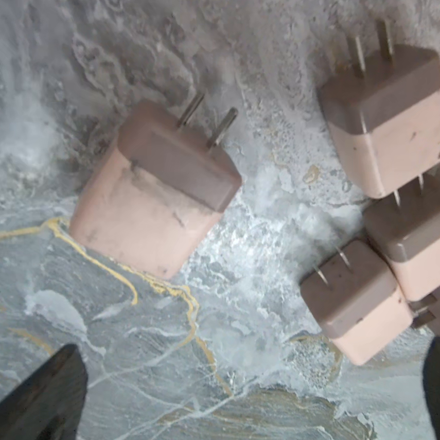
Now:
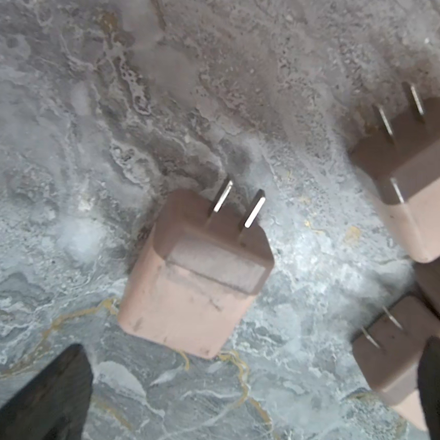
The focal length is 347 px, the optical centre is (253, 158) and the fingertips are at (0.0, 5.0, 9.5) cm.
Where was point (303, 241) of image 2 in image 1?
[266, 175]
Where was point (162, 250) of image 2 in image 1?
[128, 151]
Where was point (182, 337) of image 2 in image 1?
[139, 253]
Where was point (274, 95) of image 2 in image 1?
[253, 15]
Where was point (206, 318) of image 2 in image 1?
[167, 234]
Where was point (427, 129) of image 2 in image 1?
[394, 68]
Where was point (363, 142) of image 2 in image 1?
[331, 80]
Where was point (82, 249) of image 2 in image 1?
[28, 157]
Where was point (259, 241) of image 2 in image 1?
[227, 162]
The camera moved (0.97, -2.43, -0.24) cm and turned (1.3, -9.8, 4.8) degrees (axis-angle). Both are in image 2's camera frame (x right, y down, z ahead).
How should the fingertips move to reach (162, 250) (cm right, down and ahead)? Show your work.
In image 1: (128, 151)
Lens distortion: small
Without the rotation = (128, 151) rotated by (-1.3, 9.8, -4.8) degrees = (192, 167)
Shift in y = 167 - 250 = -83 px
Pixels from centre = 167 - 158 = 9 px
Depth = (focal length * move down - pixels from centre * move ahead) / shift = (347 * (-2.43) - 9 * (-0.24)) / (-83) = (-843.21 - (-2.16)) / (-83) = -841.05 / (-83) = 10.1 cm
Right of the camera ≈ -2.7 cm
Down from the camera ≈ 2.5 cm
Offset = (right, down, depth) - fingertips = (-2.7, 2.5, 10.1) - (0.0, 5.0, 9.5) = (-2.7, -2.5, 0.6) cm
Would the fingertips close on that exact spot? no
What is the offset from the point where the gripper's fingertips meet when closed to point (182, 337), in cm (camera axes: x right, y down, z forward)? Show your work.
In image 1: (139, 253)
Lens distortion: small
Without the rotation = (139, 253) rotated by (-1.3, 9.8, -4.8) degrees = (210, 264)
Shift in y = 264 - 337 = -73 px
Pixels from centre = 264 - 158 = 106 px
Depth = (focal length * move down - pixels from centre * move ahead) / shift = (347 * (-2.43) - 106 * (-0.24)) / (-73) = (-843.21 - (-25.44)) / (-73) = -817.77 / (-73) = 11.2 cm
Right of the camera ≈ -2.3 cm
Down from the camera ≈ 5.4 cm
Offset = (right, down, depth) - fingertips = (-2.3, 5.4, 11.2) - (0.0, 5.0, 9.5) = (-2.3, 0.4, 1.7) cm
Would the fingertips close on that exact spot? maybe
